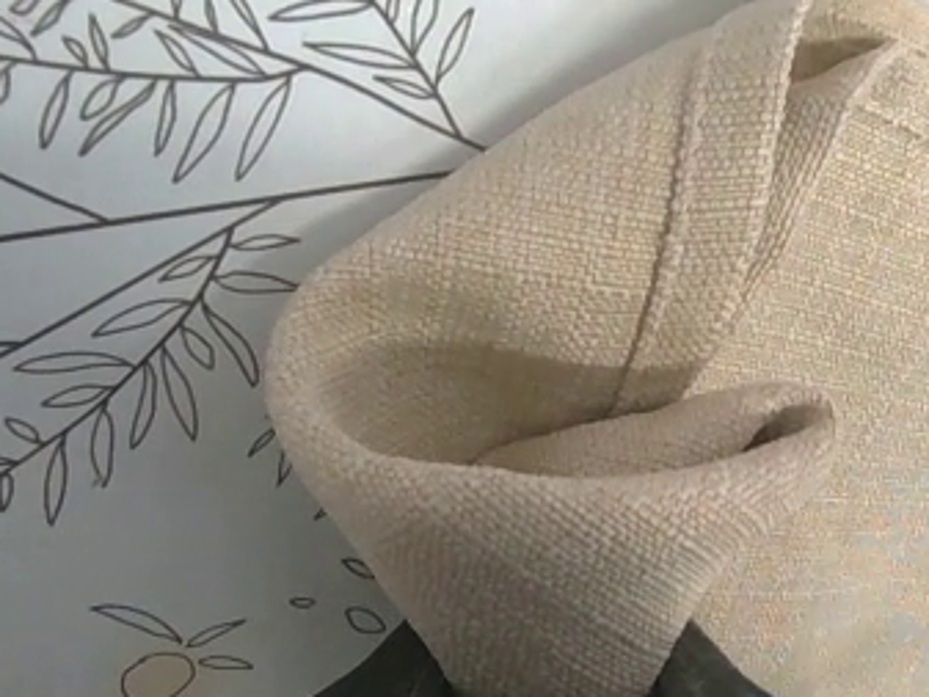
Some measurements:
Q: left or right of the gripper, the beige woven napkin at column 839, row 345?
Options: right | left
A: right
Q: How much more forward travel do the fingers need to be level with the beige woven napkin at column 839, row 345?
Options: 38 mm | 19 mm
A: 38 mm
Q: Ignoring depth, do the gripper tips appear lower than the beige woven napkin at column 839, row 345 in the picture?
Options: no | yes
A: yes
